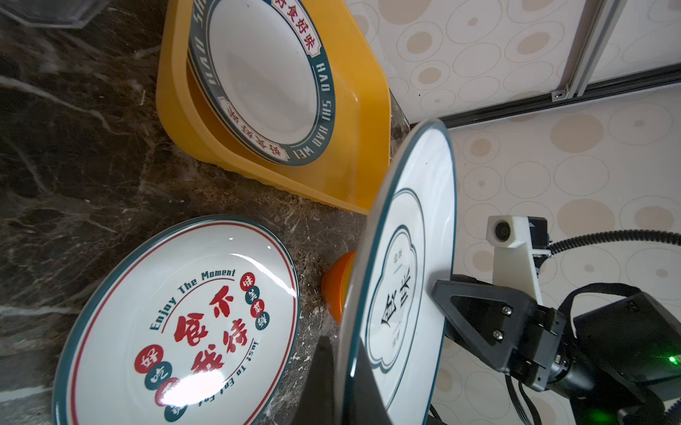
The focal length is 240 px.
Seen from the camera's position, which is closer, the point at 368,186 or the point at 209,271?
the point at 209,271

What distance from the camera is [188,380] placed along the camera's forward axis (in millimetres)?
199

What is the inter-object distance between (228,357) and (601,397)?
36.0 cm

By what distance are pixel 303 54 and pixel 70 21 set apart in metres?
0.22

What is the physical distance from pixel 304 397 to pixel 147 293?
172mm

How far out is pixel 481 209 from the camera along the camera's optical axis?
734mm

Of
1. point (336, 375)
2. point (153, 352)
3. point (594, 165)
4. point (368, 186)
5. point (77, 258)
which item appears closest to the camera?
point (336, 375)

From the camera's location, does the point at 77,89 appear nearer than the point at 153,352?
Yes

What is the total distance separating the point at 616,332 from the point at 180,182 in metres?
0.40

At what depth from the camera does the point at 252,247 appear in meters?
0.25

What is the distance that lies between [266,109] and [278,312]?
0.723ft

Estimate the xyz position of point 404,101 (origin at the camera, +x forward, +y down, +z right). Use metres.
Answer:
(0.766, -0.334, 0.215)

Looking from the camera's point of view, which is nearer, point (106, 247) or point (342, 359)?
point (342, 359)

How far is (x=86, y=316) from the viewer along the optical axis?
0.457 feet

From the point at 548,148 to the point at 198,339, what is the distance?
2.922ft

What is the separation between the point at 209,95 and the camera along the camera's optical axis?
0.20m

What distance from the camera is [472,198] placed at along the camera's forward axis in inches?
29.59

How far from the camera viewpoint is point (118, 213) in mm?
173

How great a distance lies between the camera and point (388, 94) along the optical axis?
436 mm

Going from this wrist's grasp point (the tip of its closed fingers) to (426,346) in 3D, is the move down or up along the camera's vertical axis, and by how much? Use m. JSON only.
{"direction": "down", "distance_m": 0.054}

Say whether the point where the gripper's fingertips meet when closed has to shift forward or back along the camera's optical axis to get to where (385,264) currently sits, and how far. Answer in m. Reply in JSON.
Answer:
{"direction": "forward", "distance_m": 0.033}

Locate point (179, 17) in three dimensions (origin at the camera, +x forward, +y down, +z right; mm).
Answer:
(144, -110, -95)

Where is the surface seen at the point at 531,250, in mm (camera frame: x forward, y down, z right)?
(231, 34, 188)

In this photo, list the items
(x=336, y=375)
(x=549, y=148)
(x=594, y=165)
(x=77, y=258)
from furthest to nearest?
(x=549, y=148)
(x=594, y=165)
(x=77, y=258)
(x=336, y=375)

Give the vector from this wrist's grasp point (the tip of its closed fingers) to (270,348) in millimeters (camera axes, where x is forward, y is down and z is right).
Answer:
(171, 90, -74)

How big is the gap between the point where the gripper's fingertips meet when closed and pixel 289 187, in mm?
151

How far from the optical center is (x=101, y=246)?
0.17 metres
